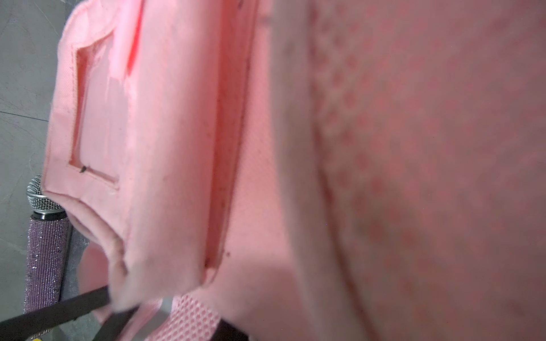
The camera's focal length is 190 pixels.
Q: Which of these two is further from the camera: the point at <57, 240>, the point at <219, 326>?
A: the point at <57, 240>
Q: Does the purple rhinestone-covered microphone at pixel <44, 250> or the point at <74, 310> sit farther from the camera?
A: the purple rhinestone-covered microphone at pixel <44, 250>
Q: Tell me if the point at <38, 116> is nearer to the camera than 60 centimetres.
A: yes
Q: Please tell me the depth of the point at <61, 311> as seen from the camera.
A: 10.6 centimetres
